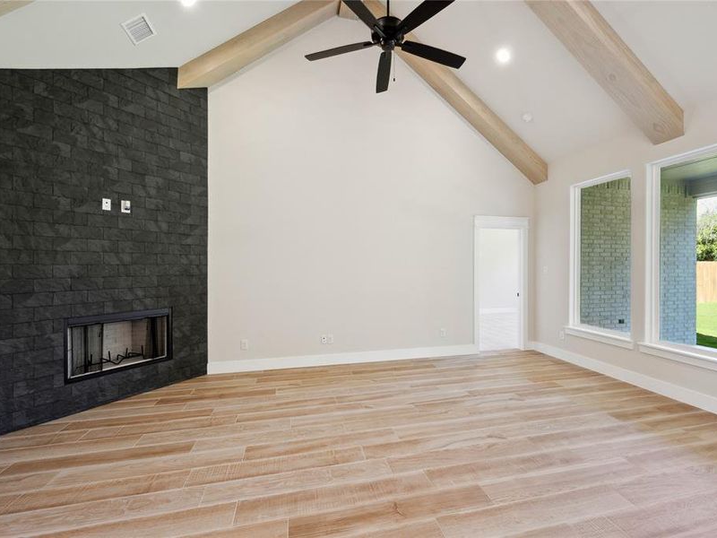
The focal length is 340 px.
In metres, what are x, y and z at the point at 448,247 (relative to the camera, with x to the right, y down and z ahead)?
(1.34, -0.33, 5.02)

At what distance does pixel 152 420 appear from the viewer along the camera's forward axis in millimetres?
3064

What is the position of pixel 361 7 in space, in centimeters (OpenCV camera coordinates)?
(3, -183, 239)

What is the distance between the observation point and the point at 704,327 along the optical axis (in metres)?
3.30

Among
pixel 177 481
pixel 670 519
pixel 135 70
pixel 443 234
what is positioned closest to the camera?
pixel 670 519

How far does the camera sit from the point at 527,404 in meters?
3.24

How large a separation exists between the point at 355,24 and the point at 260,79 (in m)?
1.49

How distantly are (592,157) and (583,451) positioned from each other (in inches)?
143

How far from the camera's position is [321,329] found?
460cm

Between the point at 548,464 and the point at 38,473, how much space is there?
334 cm

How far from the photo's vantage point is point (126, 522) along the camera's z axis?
184 cm

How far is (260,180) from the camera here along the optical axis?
440cm

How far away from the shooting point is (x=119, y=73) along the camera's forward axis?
3460 mm

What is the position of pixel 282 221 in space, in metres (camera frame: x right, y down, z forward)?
(-0.97, -0.61, 4.47)

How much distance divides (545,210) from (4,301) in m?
6.24

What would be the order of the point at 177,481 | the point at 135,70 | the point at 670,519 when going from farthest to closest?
the point at 135,70, the point at 177,481, the point at 670,519

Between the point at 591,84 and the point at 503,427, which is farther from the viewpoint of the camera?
the point at 591,84

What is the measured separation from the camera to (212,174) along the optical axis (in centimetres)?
426

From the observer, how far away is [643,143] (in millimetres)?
3682

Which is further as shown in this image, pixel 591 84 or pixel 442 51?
pixel 591 84

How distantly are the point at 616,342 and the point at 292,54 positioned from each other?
5373mm

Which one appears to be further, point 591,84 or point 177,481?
point 591,84

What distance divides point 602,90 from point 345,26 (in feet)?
10.6
